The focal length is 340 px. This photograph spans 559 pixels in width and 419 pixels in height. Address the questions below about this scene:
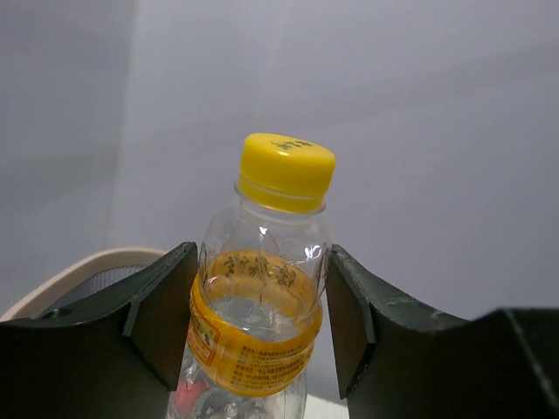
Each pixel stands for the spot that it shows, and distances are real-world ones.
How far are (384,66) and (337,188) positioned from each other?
201 mm

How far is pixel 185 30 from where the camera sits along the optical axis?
0.58m

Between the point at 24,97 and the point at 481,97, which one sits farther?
the point at 481,97

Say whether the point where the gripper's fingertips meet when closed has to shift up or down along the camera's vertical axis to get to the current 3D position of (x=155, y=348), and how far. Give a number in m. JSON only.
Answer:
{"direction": "down", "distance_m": 0.021}

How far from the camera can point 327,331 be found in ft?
2.30

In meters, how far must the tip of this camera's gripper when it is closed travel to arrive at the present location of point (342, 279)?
0.05

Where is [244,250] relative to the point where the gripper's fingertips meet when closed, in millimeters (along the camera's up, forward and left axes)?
(3, -25, 5)

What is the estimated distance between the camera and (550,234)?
0.51 m

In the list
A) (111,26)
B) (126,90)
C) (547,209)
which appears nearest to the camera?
(547,209)

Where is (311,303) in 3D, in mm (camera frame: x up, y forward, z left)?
(-33, 126, -14)

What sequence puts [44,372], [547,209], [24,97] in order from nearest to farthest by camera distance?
[44,372]
[24,97]
[547,209]

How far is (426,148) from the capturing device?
52.6 centimetres

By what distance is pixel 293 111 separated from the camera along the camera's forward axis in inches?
22.80

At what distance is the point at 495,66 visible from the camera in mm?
472

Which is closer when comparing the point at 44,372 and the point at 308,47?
the point at 44,372

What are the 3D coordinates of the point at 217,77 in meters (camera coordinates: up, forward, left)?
(0.236, 0.594, 0.096)

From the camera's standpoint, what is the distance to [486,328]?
40mm

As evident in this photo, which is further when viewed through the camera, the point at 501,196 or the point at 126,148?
the point at 126,148

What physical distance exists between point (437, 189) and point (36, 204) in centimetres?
60.8

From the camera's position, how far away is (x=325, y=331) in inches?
27.65

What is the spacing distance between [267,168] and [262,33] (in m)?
0.52

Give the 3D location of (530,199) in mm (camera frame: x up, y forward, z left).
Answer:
(20, 504, -383)

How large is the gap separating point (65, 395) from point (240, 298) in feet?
0.21

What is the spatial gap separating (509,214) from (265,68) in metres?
0.45

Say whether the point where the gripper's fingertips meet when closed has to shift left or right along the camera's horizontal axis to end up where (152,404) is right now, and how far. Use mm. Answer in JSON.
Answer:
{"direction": "left", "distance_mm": 28}

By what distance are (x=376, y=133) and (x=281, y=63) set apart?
7.62 inches

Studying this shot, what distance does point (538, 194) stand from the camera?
500 mm
